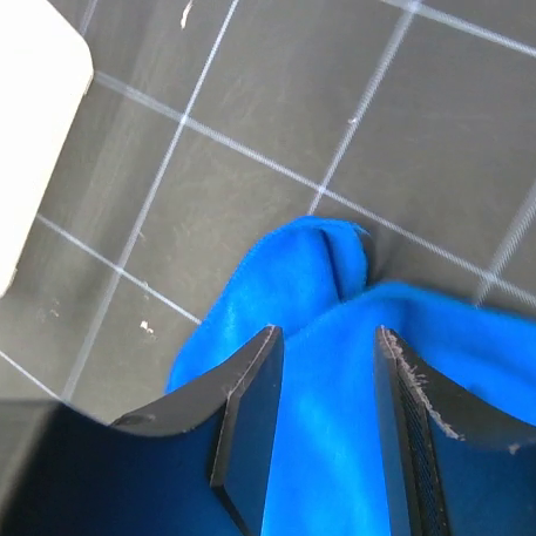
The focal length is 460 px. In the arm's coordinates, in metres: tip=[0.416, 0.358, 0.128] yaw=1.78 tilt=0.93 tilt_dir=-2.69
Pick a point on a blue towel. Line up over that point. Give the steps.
Blue towel: at (300, 282)
Going straight down, the gripper lands at: (389, 317)
Error right in the picture ≈ -0.047 m
Error up in the picture ≈ 0.019 m
Picture right, in the arm's axes = (cos(yaw), sin(yaw)) = (cos(1.78), sin(1.78)) = (-0.208, 0.978)
Picture up, in the arm's axes = (-sin(yaw), cos(yaw)) = (-0.978, -0.208)
Move = error right × picture right + error up × picture up = -0.047 × (-0.208, 0.978) + 0.019 × (-0.978, -0.208) = (-0.009, -0.050) m
Goal = tip + move = (0.416, 0.358) + (-0.009, -0.050) = (0.407, 0.308) m
Distance to move = √((-0.009)² + (-0.050)²) = 0.051 m
Lined up to begin with (within 0.02 m)? 0.051 ≥ 0.02, so no
